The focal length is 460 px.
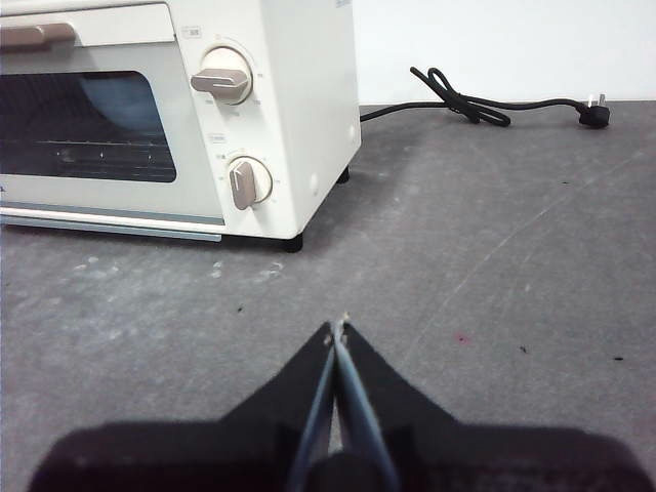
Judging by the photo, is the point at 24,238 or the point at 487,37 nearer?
the point at 24,238

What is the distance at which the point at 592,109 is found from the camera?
57.1 centimetres

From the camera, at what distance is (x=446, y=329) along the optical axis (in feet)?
1.001

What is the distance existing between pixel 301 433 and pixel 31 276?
1.360 ft

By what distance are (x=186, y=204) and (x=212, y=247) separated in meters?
0.053

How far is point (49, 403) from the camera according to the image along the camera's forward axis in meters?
0.279

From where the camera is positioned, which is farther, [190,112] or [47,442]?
[190,112]

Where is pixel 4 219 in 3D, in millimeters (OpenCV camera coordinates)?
(-326, -24, 456)

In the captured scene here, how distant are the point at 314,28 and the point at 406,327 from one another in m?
0.236

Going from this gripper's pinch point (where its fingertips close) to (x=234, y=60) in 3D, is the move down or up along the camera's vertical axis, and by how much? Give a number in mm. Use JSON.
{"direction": "up", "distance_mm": 143}

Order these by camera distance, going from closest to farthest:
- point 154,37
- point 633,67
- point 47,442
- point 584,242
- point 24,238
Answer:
1. point 47,442
2. point 154,37
3. point 584,242
4. point 24,238
5. point 633,67

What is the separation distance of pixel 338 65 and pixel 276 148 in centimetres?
14.4

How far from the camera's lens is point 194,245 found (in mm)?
425

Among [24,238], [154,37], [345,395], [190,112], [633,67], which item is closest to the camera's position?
[345,395]

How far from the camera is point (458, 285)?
343mm

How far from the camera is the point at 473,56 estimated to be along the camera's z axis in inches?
26.67

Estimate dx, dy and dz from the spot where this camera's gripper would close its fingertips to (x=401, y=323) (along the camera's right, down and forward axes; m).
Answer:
(0.044, 0.028, 0.180)

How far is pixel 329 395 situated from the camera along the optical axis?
113 millimetres

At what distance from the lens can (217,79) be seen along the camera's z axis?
289mm

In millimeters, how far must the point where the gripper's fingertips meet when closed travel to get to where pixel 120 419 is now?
195

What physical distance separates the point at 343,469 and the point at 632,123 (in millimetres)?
656

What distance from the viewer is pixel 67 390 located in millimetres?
287

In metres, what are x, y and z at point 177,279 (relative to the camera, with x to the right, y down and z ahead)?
(-0.130, 0.029, 0.380)

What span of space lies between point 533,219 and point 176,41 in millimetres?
320

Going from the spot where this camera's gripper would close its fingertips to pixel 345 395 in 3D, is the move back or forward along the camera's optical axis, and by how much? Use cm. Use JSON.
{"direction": "back", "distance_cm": 2.9}

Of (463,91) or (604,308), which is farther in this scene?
(463,91)

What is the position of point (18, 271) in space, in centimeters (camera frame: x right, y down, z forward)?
(-28.1, 2.4, 41.0)
